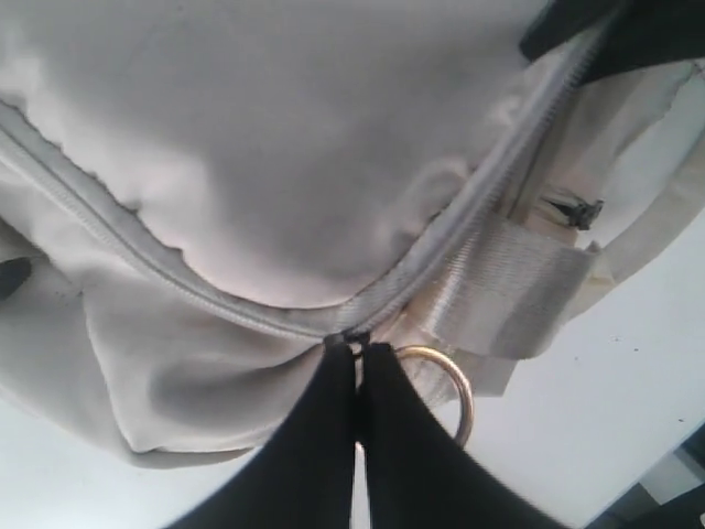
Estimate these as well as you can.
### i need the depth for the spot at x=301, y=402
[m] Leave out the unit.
0.090

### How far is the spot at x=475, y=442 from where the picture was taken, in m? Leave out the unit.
0.298

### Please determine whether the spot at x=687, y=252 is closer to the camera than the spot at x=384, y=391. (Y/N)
N.

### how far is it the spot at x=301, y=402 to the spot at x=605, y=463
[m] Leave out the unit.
0.249

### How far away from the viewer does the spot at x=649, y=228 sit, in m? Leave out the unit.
0.260

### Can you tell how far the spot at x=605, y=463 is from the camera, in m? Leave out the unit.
0.279

